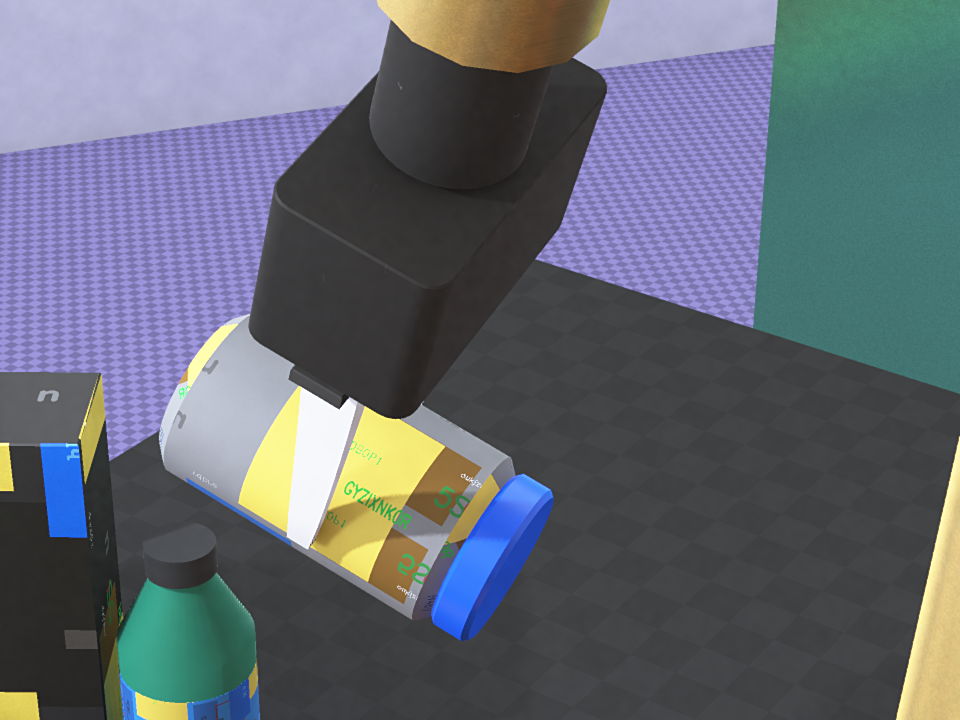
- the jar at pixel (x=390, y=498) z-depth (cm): 74.9
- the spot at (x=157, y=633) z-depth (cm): 91.4
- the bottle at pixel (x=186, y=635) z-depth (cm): 91.3
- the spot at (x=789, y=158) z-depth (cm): 200.4
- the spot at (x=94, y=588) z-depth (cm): 91.5
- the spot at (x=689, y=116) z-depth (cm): 372.3
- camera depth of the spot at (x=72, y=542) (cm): 89.9
